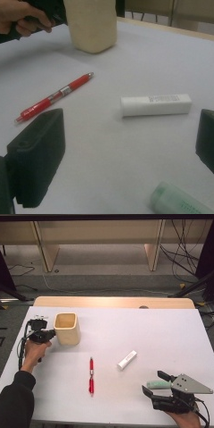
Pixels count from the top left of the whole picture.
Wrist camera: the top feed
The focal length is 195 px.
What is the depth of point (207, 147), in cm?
9.2
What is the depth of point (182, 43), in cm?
43.5
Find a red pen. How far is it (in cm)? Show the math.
Pixel: (54, 96)
Opposite edges: (16, 120), (92, 75)
Apparent size = √((92 − 16)² + (120 − 75)²) = 88 px
Real size ≈ 14.0 cm
Distance = focal length × real size ÷ apparent size = 195 × 14.0 ÷ 88 = 31.0 cm
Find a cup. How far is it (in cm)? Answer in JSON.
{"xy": [91, 24], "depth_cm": 37.3}
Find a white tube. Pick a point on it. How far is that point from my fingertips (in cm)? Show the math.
Where the fingertips would meet: pixel (128, 118), depth ≈ 11.2 cm
White tube: pixel (156, 104), depth ≈ 24.2 cm
Forward = object depth − fingertip depth = 24.2 − 11.2 = 13.0 cm
Right of the fingertips ≈ 4.5 cm
Down from the fingertips ≈ -0.9 cm
Total distance = √(forward² + right² + down²) = √(13.0² + 4.5² + (-0.9)²) = 13.8 cm
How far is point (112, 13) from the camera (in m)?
0.392
